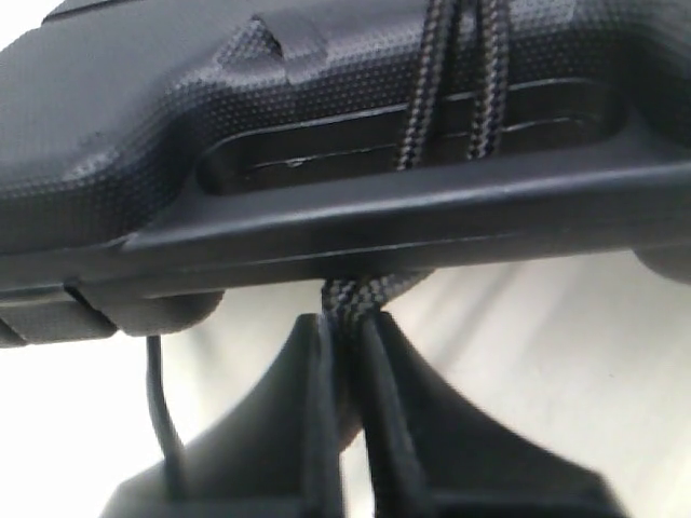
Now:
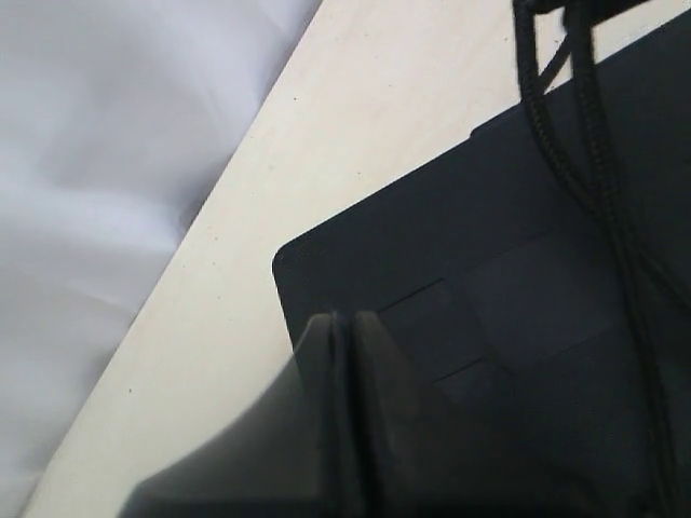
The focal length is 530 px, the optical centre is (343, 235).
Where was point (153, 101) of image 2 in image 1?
out of view
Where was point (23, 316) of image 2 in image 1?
out of view
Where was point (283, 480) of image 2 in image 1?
on the gripper
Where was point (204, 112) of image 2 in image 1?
out of view
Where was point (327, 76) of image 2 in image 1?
out of view
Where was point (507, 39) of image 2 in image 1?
out of view
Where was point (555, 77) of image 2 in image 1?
out of view
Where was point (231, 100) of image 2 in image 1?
out of view
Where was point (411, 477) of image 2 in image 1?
on the gripper
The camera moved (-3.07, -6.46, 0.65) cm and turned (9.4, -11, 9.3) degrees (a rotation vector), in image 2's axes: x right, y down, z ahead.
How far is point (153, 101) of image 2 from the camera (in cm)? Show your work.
In image 1: out of view, so can't triangulate
Depth by eye ~ 37.3 cm
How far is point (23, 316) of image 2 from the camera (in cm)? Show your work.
In image 1: out of view, so can't triangulate
Depth by eye ~ 34.1 cm
